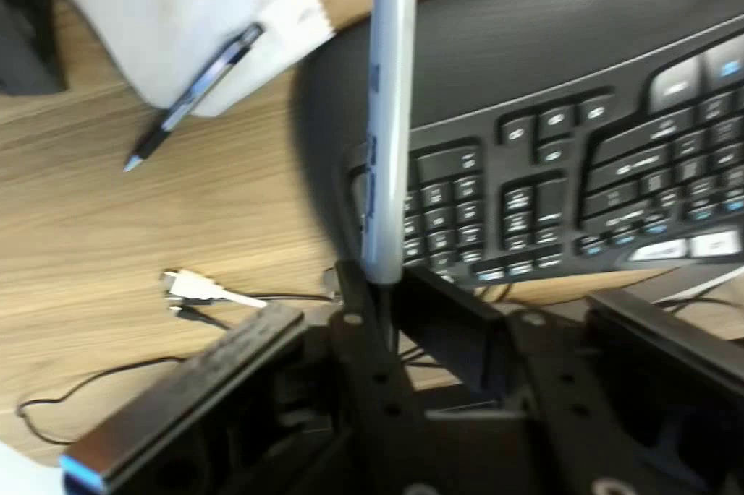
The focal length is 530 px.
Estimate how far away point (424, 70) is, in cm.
27.0
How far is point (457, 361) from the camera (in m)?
0.13
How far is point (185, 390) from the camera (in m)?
0.10
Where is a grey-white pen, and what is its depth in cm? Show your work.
Position in the image: (378, 240)
Endpoints: (367, 132), (408, 134)
Apparent size = √((408 − 367)² + (134 − 132)²) = 41 px
Actual size ≈ 1.1 cm
Depth = focal length × actual size ÷ apparent size = 530 × 1.1 ÷ 41 = 14.2 cm
